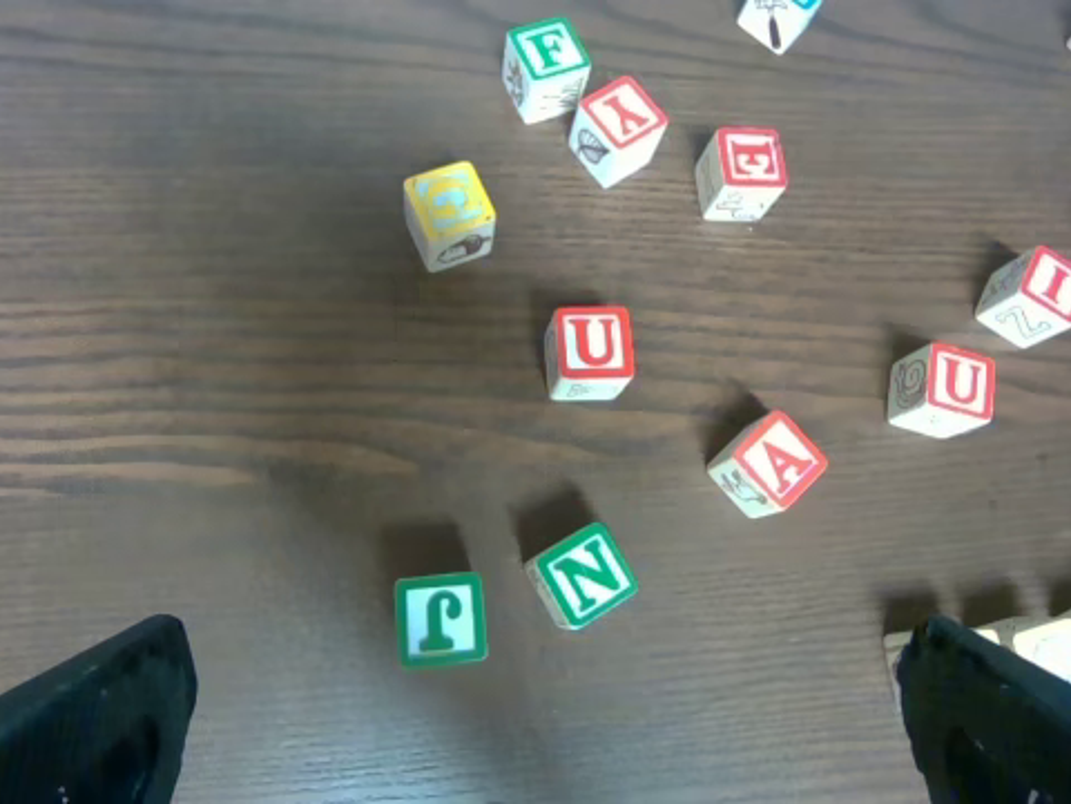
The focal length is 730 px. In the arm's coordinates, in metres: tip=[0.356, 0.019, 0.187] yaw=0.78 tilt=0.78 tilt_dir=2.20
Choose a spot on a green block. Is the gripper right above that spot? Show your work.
Green block: at (438, 599)
Where the gripper would land: (466, 647)
Error right in the image ≈ -0.010 m
Error up in the image ≈ 0.016 m
Image right, in the arm's axes = (cos(yaw), sin(yaw)) = (cos(0.78), sin(0.78)) = (0.711, 0.703)
Image up, in the arm's axes = (-sin(yaw), cos(yaw)) = (-0.703, 0.711)
Move = error right * image right + error up * image up = -0.010 * (0.711, 0.703) + 0.016 * (-0.703, 0.711) = (-0.018, 0.004) m
Target = tip + move = (0.356, 0.019) + (-0.018, 0.004) = (0.338, 0.023) m
Length of the move = sqrt((-0.018)^2 + 0.004^2) = 0.018 m
Lined up (within 0.02 m)? 0.018 < 0.02, so yes
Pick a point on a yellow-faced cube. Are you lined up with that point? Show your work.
Yellow-faced cube: at (449, 202)
Where the gripper would land: (466, 647)
Error right in the image ≈ -0.014 m
Error up in the image ≈ 0.172 m
Image right, in the arm's axes = (cos(yaw), sin(yaw)) = (cos(0.78), sin(0.78)) = (0.711, 0.703)
Image up, in the arm's axes = (-sin(yaw), cos(yaw)) = (-0.703, 0.711)
Move = error right * image right + error up * image up = -0.014 * (0.711, 0.703) + 0.172 * (-0.703, 0.711) = (-0.131, 0.112) m
Target = tip + move = (0.356, 0.019) + (-0.131, 0.112) = (0.225, 0.131) m
Length of the move = sqrt((-0.131)^2 + 0.112^2) = 0.172 m
Lined up (within 0.02 m)? 0.172 >= 0.02, so no
